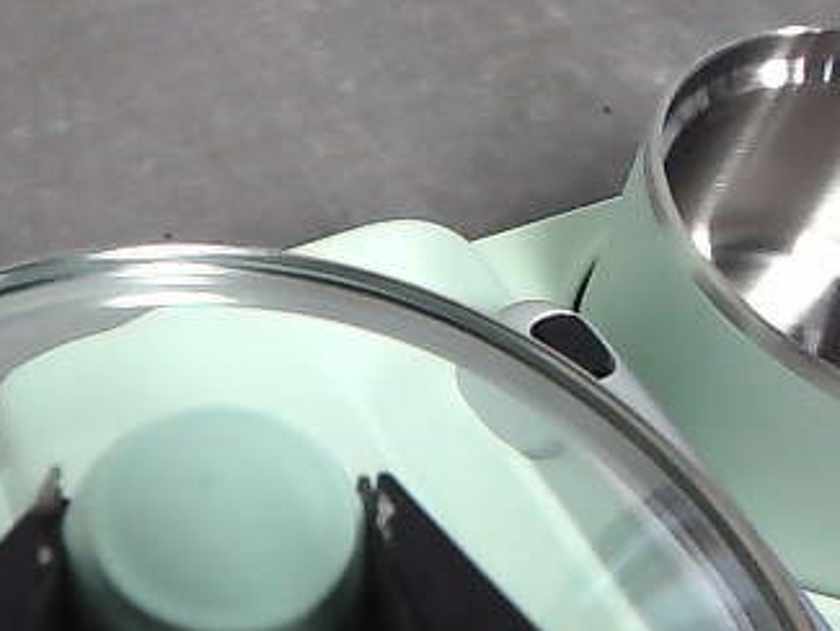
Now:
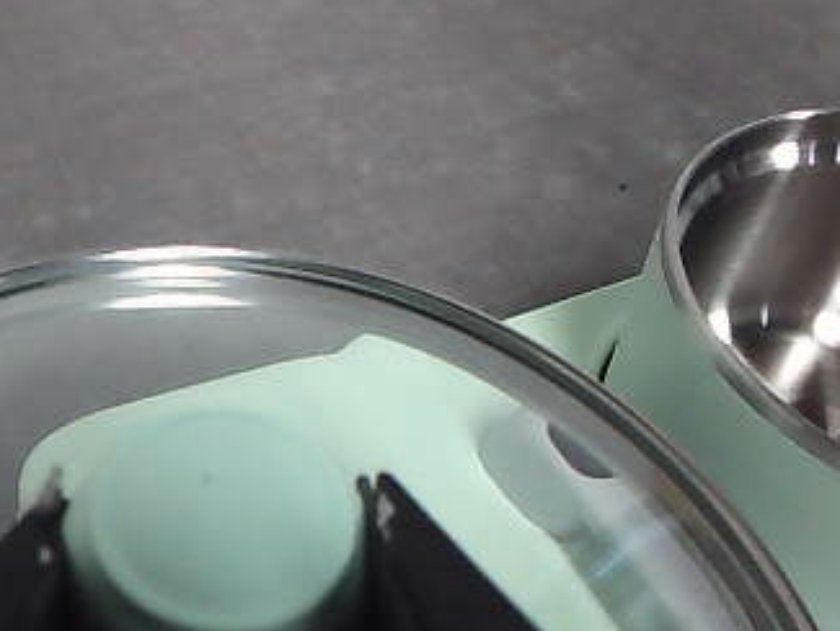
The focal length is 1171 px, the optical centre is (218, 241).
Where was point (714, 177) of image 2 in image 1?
[701, 92]
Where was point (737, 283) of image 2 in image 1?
[721, 202]
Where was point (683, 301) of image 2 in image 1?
[666, 218]
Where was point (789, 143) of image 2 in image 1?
[778, 60]
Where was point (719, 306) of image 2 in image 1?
[702, 225]
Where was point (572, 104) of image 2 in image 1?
[558, 26]
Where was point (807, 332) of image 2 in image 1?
[789, 252]
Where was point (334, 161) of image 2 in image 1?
[317, 79]
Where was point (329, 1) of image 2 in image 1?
out of view
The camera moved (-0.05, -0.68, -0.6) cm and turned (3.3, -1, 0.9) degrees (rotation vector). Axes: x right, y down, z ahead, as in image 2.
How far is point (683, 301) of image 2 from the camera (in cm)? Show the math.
In image 1: (666, 218)
Lens distortion: small
Corrected for the turn = (666, 218) rotated by (-3.3, 1, -0.9) degrees = (690, 278)
Disparity in y = 278 - 301 = -23 px
Pixels from centre = 278 - 241 = 37 px
Depth = (focal length * move down - pixels from centre * move ahead) / disparity = (1171 * (-0.68) - 37 * (-0.6)) / (-23) = (-796.28 - (-22.2)) / (-23) = -774.08 / (-23) = 33.7 cm
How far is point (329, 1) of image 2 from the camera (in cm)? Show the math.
In image 1: out of view, so can't triangulate
Depth by eye ≈ 66.6 cm
